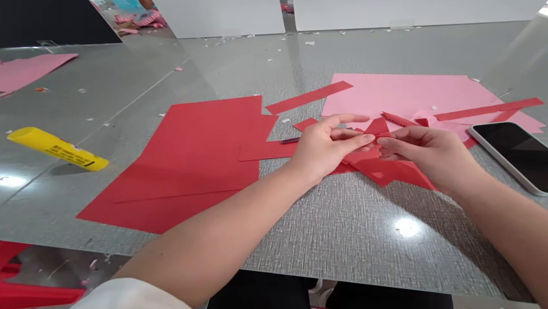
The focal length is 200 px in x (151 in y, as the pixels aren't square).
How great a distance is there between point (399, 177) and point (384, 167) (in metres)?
0.027

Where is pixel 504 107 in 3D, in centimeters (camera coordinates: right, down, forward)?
(42.9, -11.5, 30.8)

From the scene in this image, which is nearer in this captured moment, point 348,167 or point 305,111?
point 348,167

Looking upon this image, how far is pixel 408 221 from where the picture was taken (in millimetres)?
222

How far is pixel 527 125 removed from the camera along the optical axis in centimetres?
26.5

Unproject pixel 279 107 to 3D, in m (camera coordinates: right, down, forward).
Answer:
(0.014, -0.133, 0.424)

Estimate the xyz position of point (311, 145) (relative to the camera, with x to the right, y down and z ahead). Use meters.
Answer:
(0.041, -0.014, 0.214)

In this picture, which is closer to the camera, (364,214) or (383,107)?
(364,214)

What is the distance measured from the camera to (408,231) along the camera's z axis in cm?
21.6

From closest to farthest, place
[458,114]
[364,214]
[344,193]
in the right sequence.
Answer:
[364,214], [344,193], [458,114]

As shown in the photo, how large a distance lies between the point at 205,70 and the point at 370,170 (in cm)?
58.7

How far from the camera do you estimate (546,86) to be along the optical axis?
621 millimetres

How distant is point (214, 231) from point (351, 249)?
0.148 meters

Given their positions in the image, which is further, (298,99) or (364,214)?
(298,99)

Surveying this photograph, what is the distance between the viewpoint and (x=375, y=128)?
8.63 inches

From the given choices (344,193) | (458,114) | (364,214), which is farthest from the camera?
(458,114)

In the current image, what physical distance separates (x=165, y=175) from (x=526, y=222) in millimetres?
416

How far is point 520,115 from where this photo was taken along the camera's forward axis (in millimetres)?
289

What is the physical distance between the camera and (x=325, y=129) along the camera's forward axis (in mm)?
222

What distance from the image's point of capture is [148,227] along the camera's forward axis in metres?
0.292

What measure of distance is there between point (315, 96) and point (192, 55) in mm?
534

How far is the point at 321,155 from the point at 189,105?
1.262 ft

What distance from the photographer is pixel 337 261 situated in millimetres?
214
